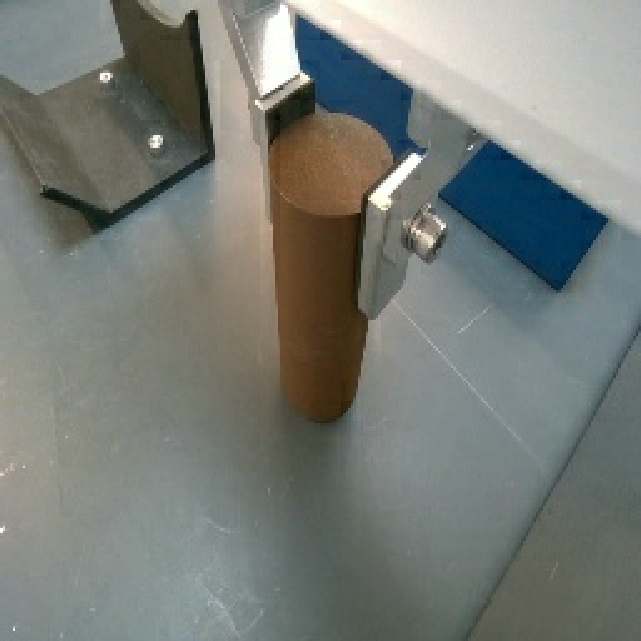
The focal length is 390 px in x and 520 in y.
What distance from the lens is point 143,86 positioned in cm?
29.8

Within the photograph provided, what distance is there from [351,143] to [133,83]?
0.814ft

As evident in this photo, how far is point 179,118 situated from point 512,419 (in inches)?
10.22

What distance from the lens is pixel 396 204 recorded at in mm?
107

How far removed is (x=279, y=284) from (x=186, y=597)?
103mm

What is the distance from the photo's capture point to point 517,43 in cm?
6.4

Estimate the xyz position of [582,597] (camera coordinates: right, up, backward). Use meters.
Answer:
(0.096, -0.074, -0.139)

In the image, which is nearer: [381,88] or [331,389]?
[331,389]

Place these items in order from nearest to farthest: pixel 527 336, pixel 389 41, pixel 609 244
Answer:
pixel 389 41
pixel 527 336
pixel 609 244

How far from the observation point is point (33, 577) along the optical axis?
0.159m

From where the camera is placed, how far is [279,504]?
0.176 meters

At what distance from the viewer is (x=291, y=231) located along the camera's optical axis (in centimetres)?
12.1

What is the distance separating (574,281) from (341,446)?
17.1 cm

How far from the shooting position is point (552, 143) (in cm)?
6.4

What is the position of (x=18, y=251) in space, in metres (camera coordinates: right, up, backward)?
(-0.176, 0.031, -0.231)

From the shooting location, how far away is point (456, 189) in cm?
25.7

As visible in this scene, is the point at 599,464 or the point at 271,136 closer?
the point at 271,136

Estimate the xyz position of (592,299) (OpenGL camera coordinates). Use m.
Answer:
(0.171, 0.010, -0.237)

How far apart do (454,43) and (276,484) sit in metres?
0.151

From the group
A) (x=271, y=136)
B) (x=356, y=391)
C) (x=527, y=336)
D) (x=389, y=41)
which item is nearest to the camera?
(x=389, y=41)

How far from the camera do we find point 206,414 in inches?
7.58

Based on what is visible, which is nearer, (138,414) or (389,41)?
(389,41)

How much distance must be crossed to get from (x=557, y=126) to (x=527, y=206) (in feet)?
0.619
